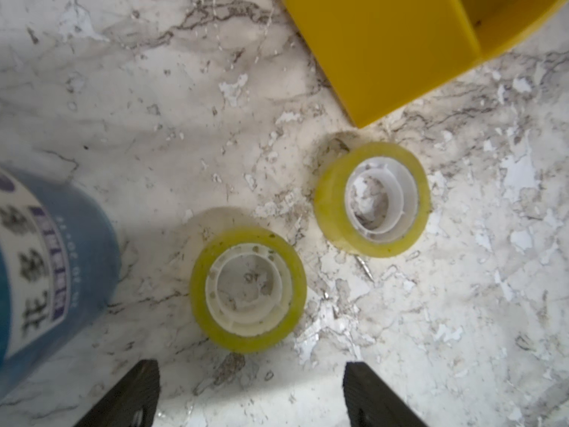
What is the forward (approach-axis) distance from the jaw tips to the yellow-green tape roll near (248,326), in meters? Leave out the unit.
0.017
